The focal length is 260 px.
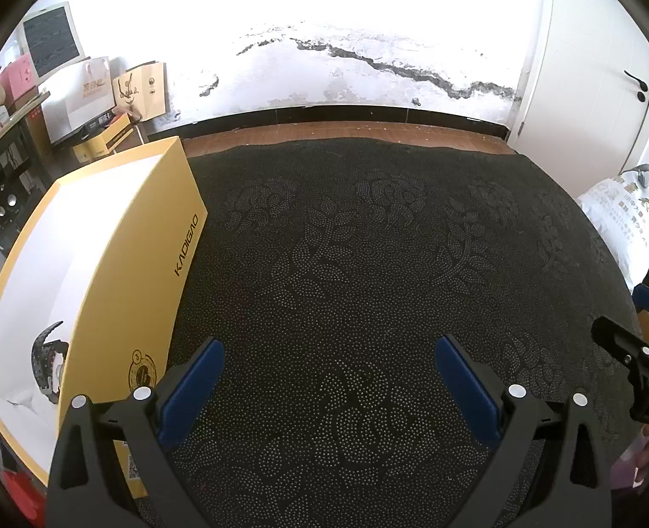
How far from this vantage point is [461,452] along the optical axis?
14.1 cm

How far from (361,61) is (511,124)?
3.748ft

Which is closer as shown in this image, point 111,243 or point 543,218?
point 111,243

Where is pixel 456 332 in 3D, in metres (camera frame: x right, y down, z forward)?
(0.116, 0.061, 0.202)

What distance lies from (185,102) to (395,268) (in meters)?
1.622

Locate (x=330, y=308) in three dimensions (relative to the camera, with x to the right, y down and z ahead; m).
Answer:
(0.005, 0.038, 0.220)

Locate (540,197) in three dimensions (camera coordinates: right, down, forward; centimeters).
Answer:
(37.7, -11.5, 32.5)

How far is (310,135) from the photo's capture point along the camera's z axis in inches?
51.13

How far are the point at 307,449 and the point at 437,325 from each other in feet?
0.482

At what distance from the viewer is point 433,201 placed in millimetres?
302

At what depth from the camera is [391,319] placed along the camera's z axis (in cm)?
21.2

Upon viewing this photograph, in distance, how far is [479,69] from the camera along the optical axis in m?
1.060

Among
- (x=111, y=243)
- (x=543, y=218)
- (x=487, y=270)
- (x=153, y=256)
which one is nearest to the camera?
(x=111, y=243)

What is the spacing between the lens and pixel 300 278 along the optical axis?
9.37 inches

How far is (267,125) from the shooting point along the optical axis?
1390 millimetres

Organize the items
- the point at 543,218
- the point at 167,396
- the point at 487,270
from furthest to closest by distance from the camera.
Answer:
the point at 543,218 → the point at 487,270 → the point at 167,396

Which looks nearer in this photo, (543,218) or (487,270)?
(487,270)

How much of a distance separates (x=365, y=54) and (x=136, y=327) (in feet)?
5.083

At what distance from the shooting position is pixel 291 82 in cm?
119.3

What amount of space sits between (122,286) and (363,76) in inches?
60.62

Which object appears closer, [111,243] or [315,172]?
[111,243]

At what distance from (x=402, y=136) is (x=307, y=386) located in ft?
4.811

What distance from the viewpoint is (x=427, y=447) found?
14.8 cm
